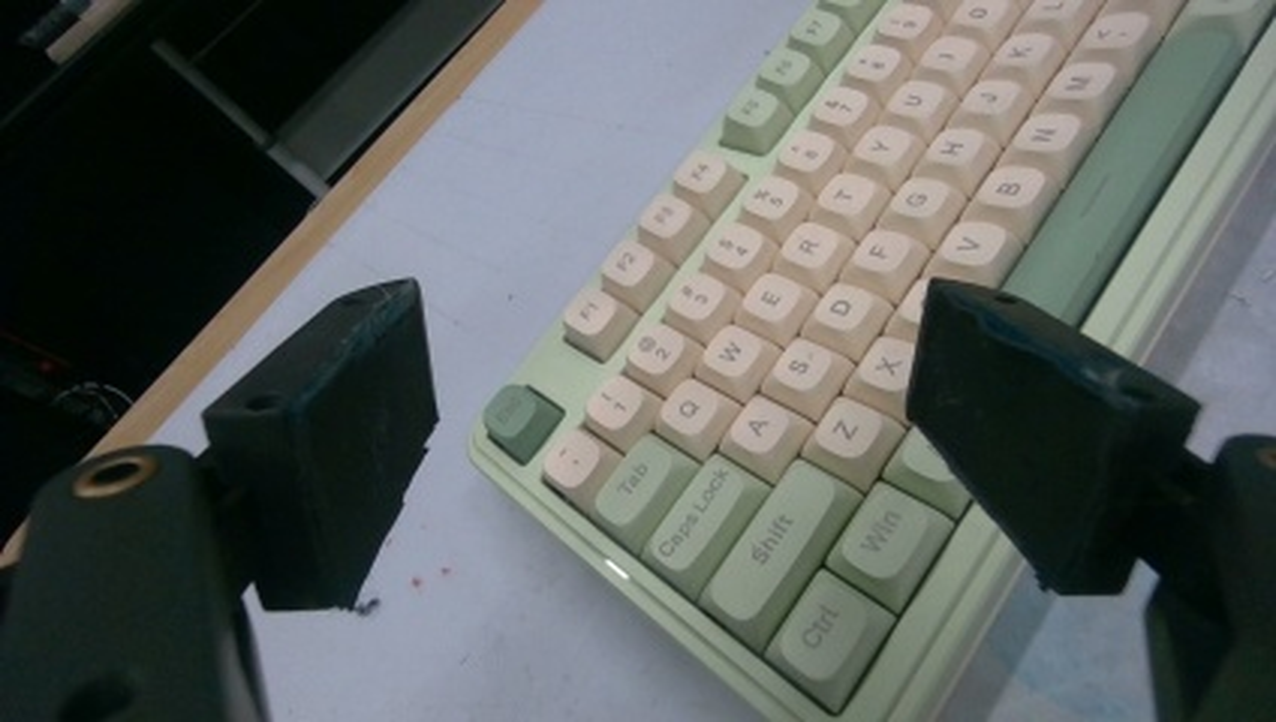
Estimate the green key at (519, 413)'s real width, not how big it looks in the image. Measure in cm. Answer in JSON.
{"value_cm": 1.8}
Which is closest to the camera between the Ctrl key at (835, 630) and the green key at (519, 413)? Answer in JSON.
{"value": "Ctrl key"}
